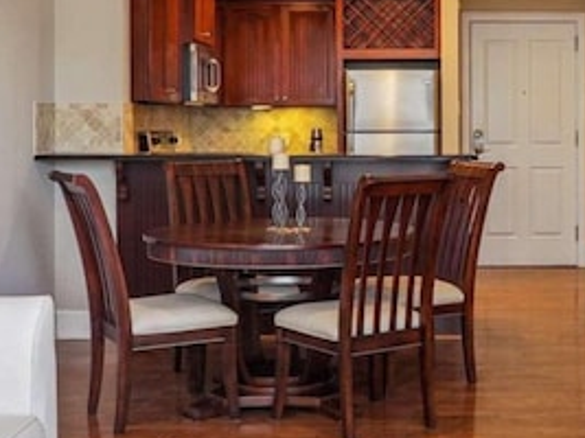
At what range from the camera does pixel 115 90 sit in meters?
5.55

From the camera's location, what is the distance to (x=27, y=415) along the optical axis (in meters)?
2.63

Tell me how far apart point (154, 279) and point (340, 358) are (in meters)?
2.14

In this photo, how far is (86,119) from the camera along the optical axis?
5.58 m

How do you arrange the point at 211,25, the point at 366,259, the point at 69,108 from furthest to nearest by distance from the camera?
the point at 211,25, the point at 69,108, the point at 366,259

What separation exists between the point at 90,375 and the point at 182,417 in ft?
1.81

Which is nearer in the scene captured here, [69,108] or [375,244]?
[375,244]

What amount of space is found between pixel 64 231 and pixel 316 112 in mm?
3407

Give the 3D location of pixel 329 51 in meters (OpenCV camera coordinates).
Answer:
(0.32, -1.45, 8.22)

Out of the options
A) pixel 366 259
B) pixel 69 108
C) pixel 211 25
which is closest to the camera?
pixel 366 259

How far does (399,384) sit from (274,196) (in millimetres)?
1064

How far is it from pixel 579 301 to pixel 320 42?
323 cm

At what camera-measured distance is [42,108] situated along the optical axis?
213 inches

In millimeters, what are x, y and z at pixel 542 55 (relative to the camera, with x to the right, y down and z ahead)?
(2252, -1477, 8365)

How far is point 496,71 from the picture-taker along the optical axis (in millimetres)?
8422

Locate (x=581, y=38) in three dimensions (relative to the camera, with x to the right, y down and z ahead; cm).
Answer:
(260, -163, 829)

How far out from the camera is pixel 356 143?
311 inches

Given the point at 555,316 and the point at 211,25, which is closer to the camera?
the point at 555,316

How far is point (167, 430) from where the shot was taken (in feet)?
12.7

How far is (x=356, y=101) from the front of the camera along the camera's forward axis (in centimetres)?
788

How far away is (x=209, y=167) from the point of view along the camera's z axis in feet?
16.2

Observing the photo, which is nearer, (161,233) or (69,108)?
(161,233)

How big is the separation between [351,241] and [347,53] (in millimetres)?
4569
